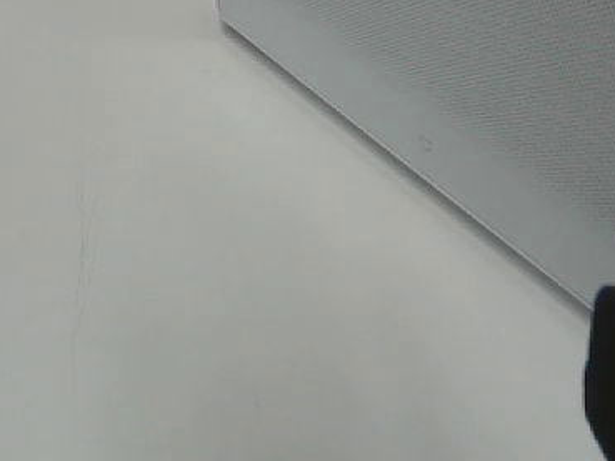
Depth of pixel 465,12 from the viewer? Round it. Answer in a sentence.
That's 15 in.
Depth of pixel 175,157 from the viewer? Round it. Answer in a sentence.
That's 19 in.
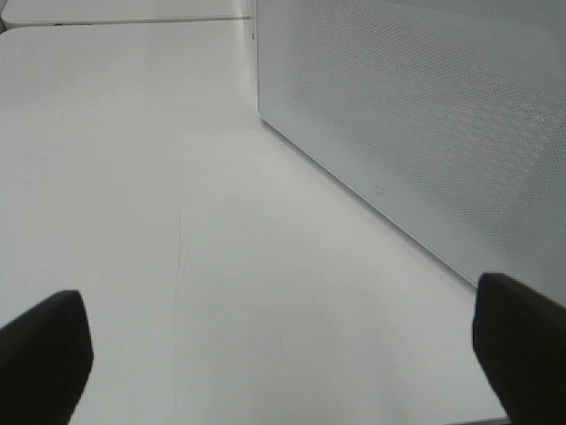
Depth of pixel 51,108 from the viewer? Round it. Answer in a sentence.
That's 22 in.
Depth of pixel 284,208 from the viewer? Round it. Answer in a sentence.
That's 19 in.
